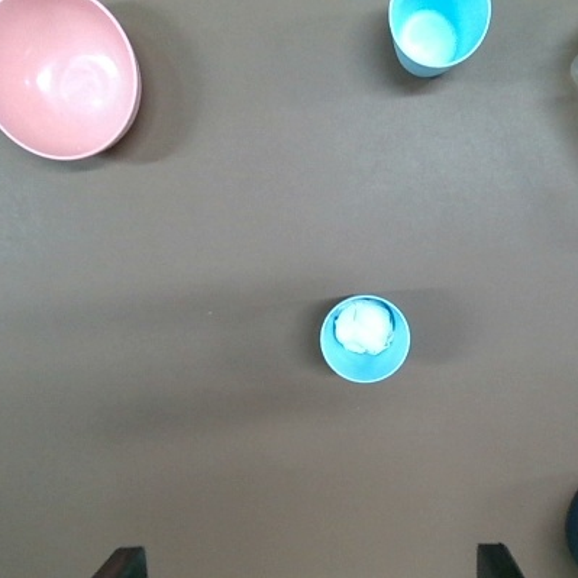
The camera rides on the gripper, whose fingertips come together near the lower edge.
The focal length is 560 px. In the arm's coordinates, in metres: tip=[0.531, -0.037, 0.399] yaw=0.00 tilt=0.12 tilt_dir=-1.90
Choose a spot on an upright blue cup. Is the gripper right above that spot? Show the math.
Upright blue cup: at (365, 339)
Going straight down, the gripper lands at: (351, 317)
Gap right in the image ≈ 0.013 m
Gap up in the image ≈ -0.022 m
Image right, in the arm's axes = (cos(yaw), sin(yaw)) = (cos(0.00), sin(0.00)) = (1.000, 0.000)
Image up, in the arm's axes = (-sin(yaw), cos(yaw)) = (0.000, 1.000)
Move = gap right * image right + gap up * image up = 0.013 * (1.000, 0.000) + (-0.022) * (0.000, 1.000) = (0.013, -0.022) m
New position = tip + move = (0.531, -0.037) + (0.013, -0.022) = (0.544, -0.059) m
Distance to move = sqrt(0.013^2 + (-0.022)^2) = 0.026 m
Lined up (within 0.02 m)? 0.026 >= 0.02, so no
